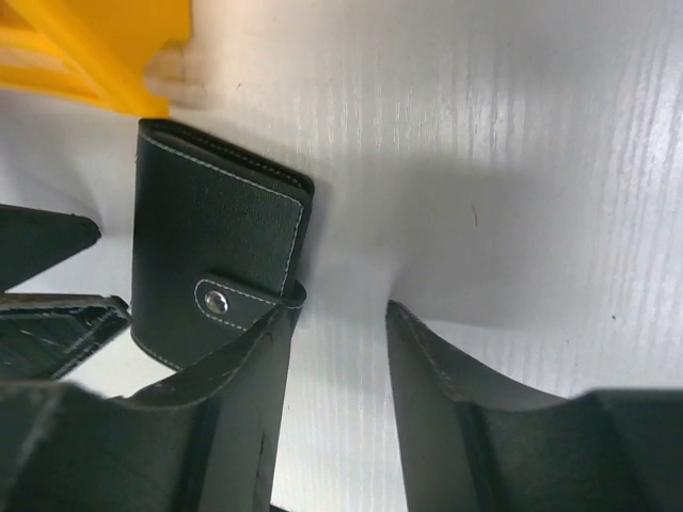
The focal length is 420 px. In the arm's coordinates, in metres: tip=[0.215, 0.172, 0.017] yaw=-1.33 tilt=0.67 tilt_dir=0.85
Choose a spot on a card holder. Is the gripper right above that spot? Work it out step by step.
Card holder: at (224, 212)
Where the gripper would land: (349, 299)
Offset right in the image ≈ -0.042 m
Offset up in the image ≈ 0.034 m
Image right, in the arm's axes = (cos(yaw), sin(yaw)) = (cos(-1.33), sin(-1.33)) = (0.238, -0.971)
Image up, in the arm's axes = (-sin(yaw), cos(yaw)) = (0.971, 0.238)
Move = offset right × image right + offset up × image up = -0.042 × (0.238, -0.971) + 0.034 × (0.971, 0.238) = (0.023, 0.049) m
Target = tip + move = (0.215, 0.172) + (0.023, 0.049) = (0.238, 0.221) m
Distance to move = √(0.023² + 0.049²) = 0.054 m
Lined up (within 0.02 m)? 0.054 ≥ 0.02, so no
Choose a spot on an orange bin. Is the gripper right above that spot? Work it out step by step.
Orange bin: at (81, 50)
Where the gripper would land: (349, 299)
Offset right in the image ≈ -0.053 m
Offset up in the image ≈ 0.083 m
Image right, in the arm's axes = (cos(yaw), sin(yaw)) = (cos(-1.33), sin(-1.33)) = (0.238, -0.971)
Image up, in the arm's axes = (-sin(yaw), cos(yaw)) = (0.971, 0.238)
Move = offset right × image right + offset up × image up = -0.053 × (0.238, -0.971) + 0.083 × (0.971, 0.238) = (0.068, 0.071) m
Target = tip + move = (0.215, 0.172) + (0.068, 0.071) = (0.283, 0.243) m
Distance to move = √(0.068² + 0.071²) = 0.098 m
Lined up (within 0.02 m)? 0.098 ≥ 0.02, so no
